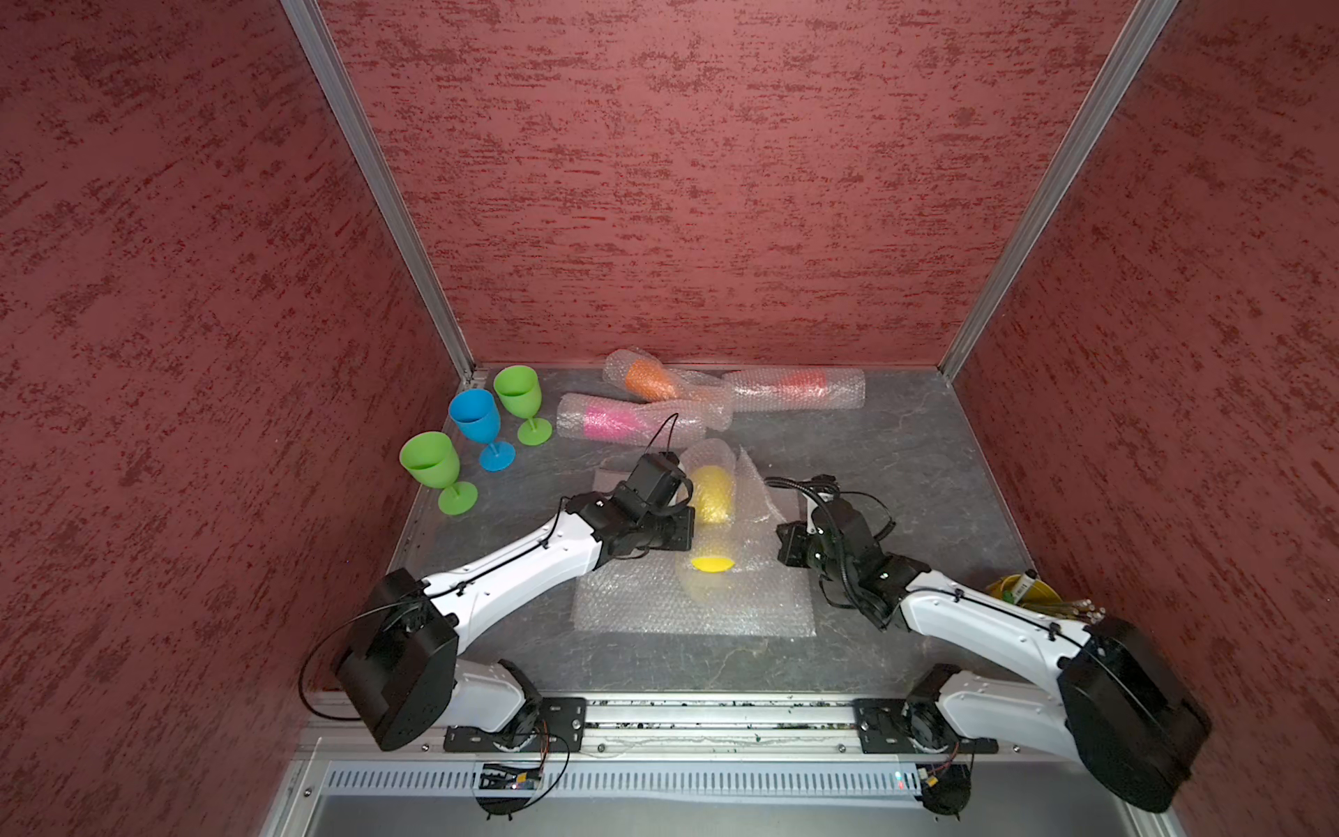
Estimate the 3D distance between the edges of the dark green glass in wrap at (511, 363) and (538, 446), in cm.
19.7
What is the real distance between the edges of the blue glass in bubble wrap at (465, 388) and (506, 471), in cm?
19.4
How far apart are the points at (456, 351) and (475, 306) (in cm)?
13.9
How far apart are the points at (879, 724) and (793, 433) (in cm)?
55.5
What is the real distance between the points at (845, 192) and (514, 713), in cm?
97.2
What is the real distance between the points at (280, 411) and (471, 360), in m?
0.574
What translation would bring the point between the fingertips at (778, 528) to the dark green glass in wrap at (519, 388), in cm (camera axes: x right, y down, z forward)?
-50.0, -25.1, 15.2
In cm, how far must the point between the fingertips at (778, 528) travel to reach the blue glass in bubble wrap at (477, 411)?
60.7
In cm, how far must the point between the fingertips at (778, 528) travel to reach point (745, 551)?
7.6
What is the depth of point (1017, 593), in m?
0.789
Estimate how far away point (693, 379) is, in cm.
111.7
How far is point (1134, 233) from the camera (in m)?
0.761
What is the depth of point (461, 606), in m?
0.446
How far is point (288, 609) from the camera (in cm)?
71.5
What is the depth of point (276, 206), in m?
0.691
